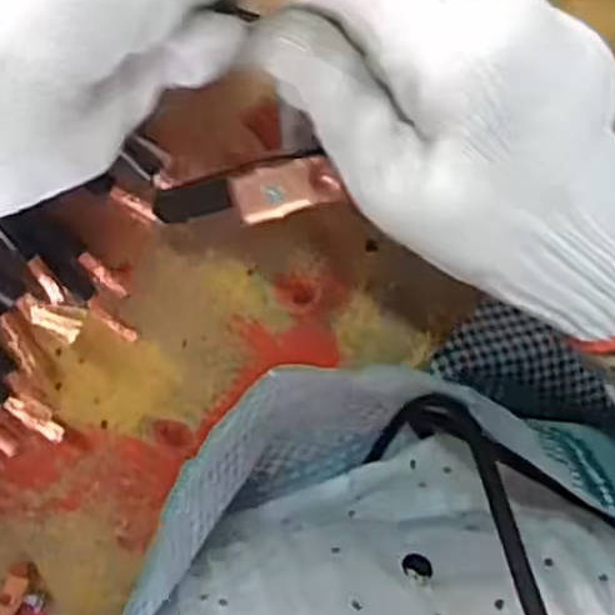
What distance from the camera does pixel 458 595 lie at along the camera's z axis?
0.952 feet

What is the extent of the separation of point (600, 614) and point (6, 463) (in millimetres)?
218

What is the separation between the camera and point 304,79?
22.6 cm

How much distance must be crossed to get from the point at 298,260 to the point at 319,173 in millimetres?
91

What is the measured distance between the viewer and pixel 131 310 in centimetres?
34.2

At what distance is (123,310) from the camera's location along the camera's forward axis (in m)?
0.342

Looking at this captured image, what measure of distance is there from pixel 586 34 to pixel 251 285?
0.523 feet

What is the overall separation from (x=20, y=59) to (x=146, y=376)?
18.1 centimetres

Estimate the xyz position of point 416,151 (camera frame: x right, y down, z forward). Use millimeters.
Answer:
(29, -43, 231)

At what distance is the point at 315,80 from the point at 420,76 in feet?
0.094

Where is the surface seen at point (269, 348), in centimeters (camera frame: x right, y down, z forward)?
(-1.6, 1.4, 35.1)

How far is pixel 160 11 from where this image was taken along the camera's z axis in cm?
20.7

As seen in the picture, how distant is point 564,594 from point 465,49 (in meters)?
0.163

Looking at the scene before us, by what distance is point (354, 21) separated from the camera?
0.716 feet

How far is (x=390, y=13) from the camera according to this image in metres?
0.215

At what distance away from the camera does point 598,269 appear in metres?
0.246

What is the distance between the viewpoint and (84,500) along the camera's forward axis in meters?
0.363

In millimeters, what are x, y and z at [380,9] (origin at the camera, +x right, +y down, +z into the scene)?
(20, -78, 215)
